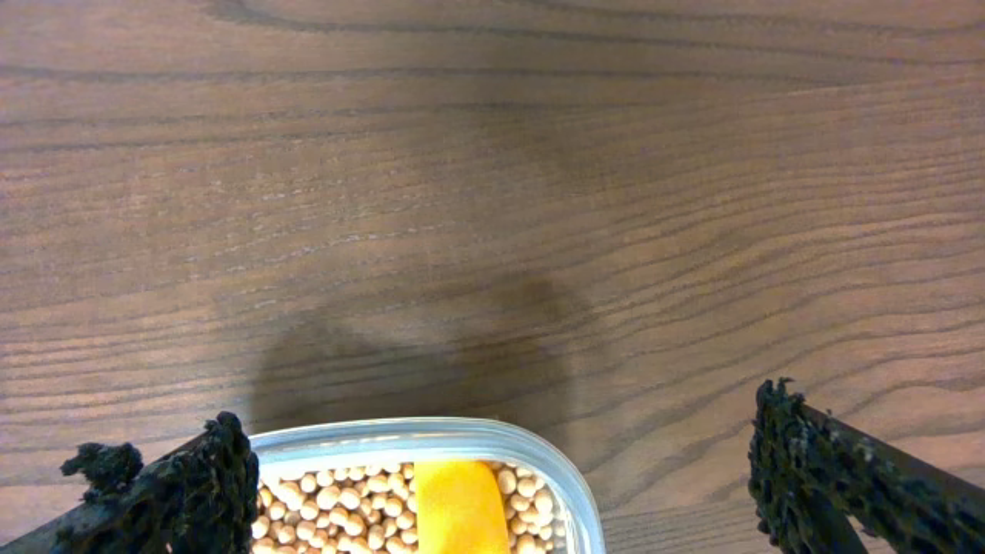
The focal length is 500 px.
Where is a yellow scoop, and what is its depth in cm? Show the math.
Pixel: (459, 500)
Opposite edges: (419, 507), (502, 507)
Size in pixels = 502 − 419 = 83 px
Physical size ≈ 2.9 cm
Depth = focal length × physical size / size in pixels = 500 × 2.9 / 83 = 17.5 cm
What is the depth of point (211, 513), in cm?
8.3
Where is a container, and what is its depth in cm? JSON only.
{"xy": [408, 439], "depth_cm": 16.2}
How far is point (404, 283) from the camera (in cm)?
23.3
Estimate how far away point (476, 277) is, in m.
0.23
